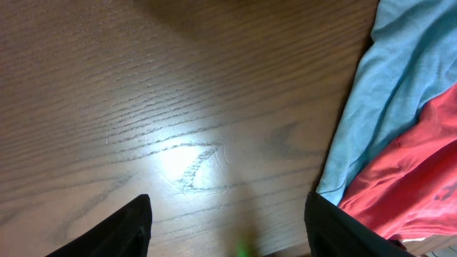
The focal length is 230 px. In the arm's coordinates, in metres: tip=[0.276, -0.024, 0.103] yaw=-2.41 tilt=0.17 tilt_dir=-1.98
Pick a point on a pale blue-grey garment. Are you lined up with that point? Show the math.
Pale blue-grey garment: at (407, 71)
Going straight down, the gripper lands at: (206, 120)
Error right in the picture ≈ 0.178 m
Error up in the picture ≈ 0.042 m
Picture right, in the arm's axes = (cos(yaw), sin(yaw)) = (cos(-2.41), sin(-2.41)) = (-0.744, -0.668)
Picture up, in the arm's axes = (-sin(yaw), cos(yaw)) = (0.668, -0.744)
Move = error right × picture right + error up × picture up = 0.178 × (-0.744, -0.668) + 0.042 × (0.668, -0.744) = (-0.104, -0.150) m
Target = tip + move = (0.276, -0.024) + (-0.104, -0.150) = (0.172, -0.174) m
Length of the move = √((-0.104)² + (-0.150)²) = 0.183 m
Lined up (within 0.02 m)? 0.183 ≥ 0.02, so no
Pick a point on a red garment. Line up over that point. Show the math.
Red garment: at (400, 198)
Going straight down, the gripper lands at: (206, 120)
Error right in the picture ≈ 0.208 m
Error up in the picture ≈ -0.094 m
Picture right, in the arm's axes = (cos(yaw), sin(yaw)) = (cos(-2.41), sin(-2.41)) = (-0.744, -0.668)
Picture up, in the arm's axes = (-sin(yaw), cos(yaw)) = (0.668, -0.744)
Move = error right × picture right + error up × picture up = 0.208 × (-0.744, -0.668) + (-0.094) × (0.668, -0.744) = (-0.218, -0.069) m
Target = tip + move = (0.276, -0.024) + (-0.218, -0.069) = (0.058, -0.093) m
Length of the move = √((-0.218)² + (-0.069)²) = 0.229 m
Lined up already (within 0.02 m)? 0.229 ≥ 0.02, so no
